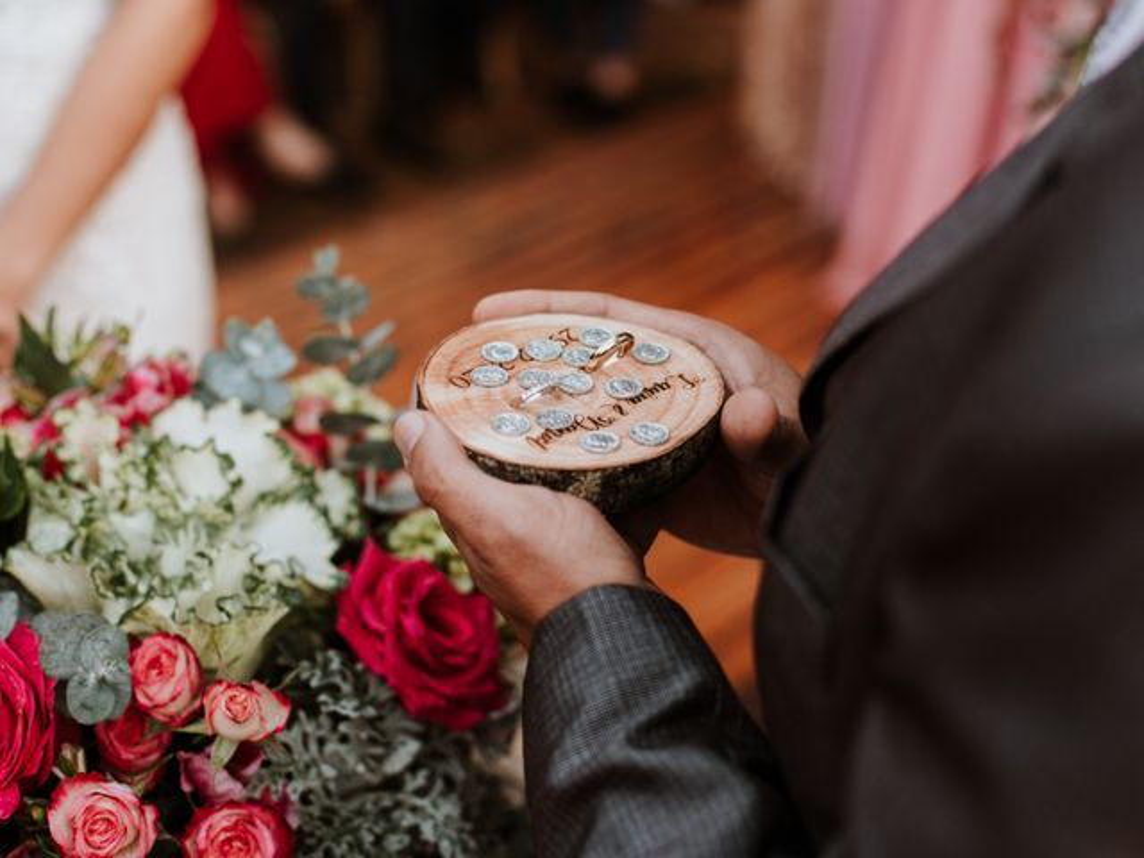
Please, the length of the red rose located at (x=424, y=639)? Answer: 0.083 meters
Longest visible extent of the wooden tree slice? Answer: 0.124 meters
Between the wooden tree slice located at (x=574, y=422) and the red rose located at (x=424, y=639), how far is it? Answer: 0.113 meters
